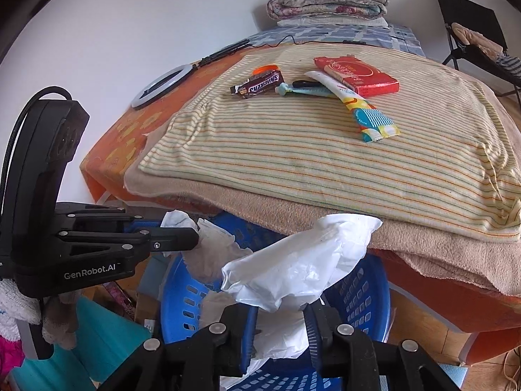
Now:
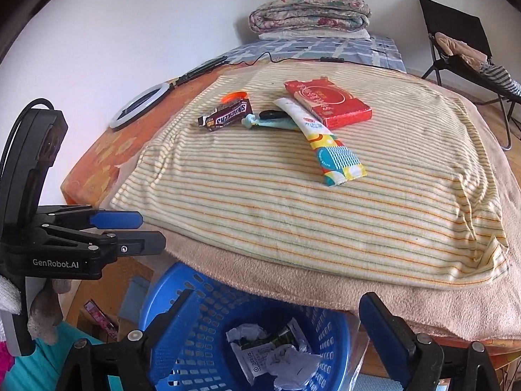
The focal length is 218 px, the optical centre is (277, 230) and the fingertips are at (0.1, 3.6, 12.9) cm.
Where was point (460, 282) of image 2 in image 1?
[493, 233]
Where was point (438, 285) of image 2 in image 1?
[474, 233]
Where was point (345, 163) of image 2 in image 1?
[380, 122]
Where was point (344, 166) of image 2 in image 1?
[379, 125]
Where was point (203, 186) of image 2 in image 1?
[240, 143]
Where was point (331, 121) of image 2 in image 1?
[362, 90]
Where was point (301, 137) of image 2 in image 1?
[335, 102]
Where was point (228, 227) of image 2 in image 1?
[270, 176]
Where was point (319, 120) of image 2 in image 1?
[351, 88]
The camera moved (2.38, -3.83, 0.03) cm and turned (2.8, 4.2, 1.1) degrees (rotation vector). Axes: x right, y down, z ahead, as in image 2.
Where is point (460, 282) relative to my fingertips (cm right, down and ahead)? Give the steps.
In image 1: (493, 233)
Lens distortion: too large to triangulate
Depth by eye ≈ 13.0 cm
Right of the camera ≈ 15.2 cm
Down from the camera ≈ 4.3 cm
Offset = (right, down, depth) - fingertips = (15.2, 4.3, 13.0) - (0.1, 3.6, 12.9) = (15.1, 0.7, 0.1) cm
Would closing now pinch that exact spot? no
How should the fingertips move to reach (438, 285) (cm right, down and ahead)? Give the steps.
In image 1: (474, 233)
Lens distortion: too large to triangulate
Depth by eye ≈ 13.5 cm
Right of the camera ≈ 12.8 cm
Down from the camera ≈ 4.4 cm
Offset = (right, down, depth) - fingertips = (12.8, 4.4, 13.5) - (0.1, 3.6, 12.9) = (12.7, 0.8, 0.6) cm
Would closing now pinch that exact spot? no
